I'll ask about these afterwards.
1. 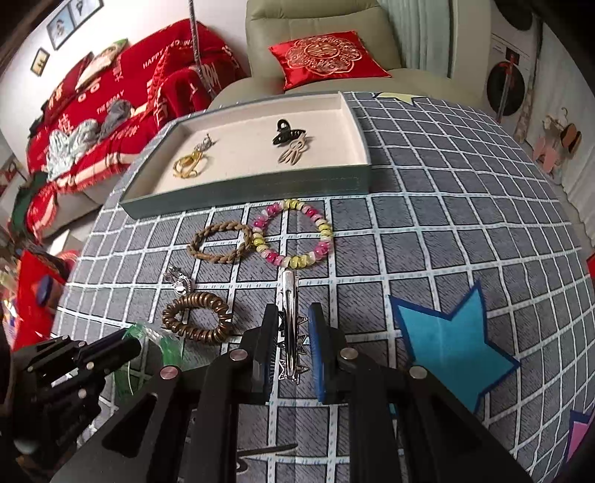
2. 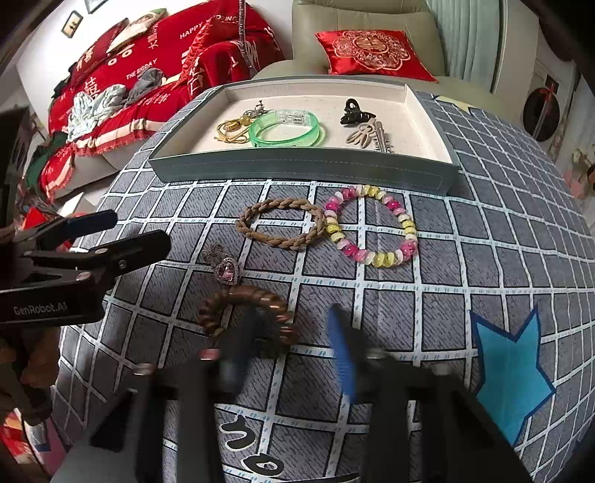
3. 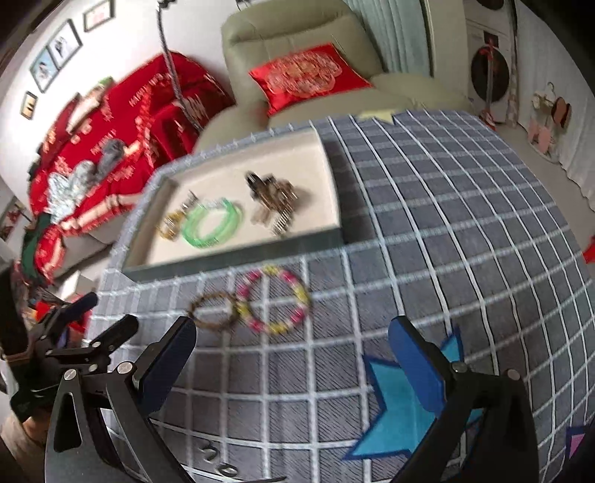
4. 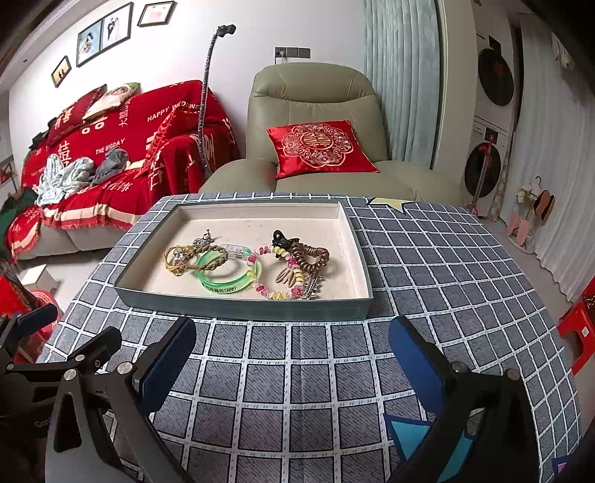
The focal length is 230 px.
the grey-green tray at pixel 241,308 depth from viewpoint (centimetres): 21
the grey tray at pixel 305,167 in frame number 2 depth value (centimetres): 17
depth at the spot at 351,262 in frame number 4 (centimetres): 29
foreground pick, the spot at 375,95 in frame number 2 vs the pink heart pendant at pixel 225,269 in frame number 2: pink heart pendant at pixel 225,269 in frame number 2
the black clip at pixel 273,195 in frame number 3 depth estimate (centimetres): 27
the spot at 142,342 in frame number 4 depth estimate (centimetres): 19
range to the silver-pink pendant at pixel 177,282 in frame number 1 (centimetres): 18
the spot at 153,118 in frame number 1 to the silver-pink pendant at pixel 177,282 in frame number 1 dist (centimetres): 100
